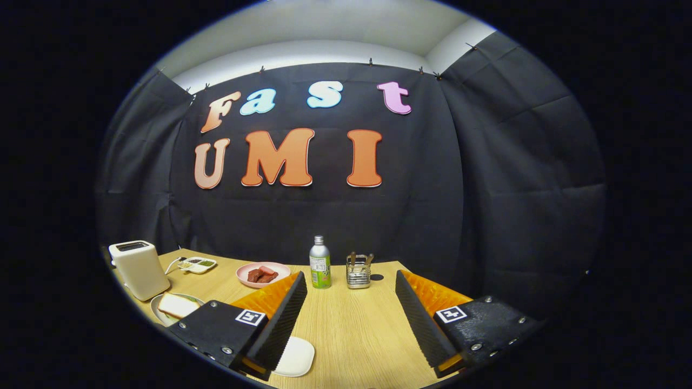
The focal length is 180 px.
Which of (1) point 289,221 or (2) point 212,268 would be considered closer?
(2) point 212,268

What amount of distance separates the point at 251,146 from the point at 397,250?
3.088ft

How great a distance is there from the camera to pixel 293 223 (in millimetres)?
781

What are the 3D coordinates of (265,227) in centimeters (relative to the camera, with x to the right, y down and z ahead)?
(-41.0, 14.3, 77.6)

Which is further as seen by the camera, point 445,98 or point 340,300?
point 445,98

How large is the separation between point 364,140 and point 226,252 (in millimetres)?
996

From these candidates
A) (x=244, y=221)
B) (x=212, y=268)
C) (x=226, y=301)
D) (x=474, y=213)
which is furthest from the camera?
(x=244, y=221)

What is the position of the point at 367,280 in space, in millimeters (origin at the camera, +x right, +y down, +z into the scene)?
(51, 275, 493)

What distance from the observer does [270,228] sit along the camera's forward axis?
0.78m

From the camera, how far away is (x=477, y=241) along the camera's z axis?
67.5 centimetres

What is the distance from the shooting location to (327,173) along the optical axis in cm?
78.2

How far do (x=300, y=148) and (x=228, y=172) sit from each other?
42.0cm

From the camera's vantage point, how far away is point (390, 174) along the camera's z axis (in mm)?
796

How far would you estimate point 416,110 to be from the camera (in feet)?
2.67

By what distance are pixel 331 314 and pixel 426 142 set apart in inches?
36.09

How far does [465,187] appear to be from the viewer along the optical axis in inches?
30.48

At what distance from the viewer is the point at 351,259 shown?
531 mm

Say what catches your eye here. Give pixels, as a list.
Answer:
- wooden table (351,335)
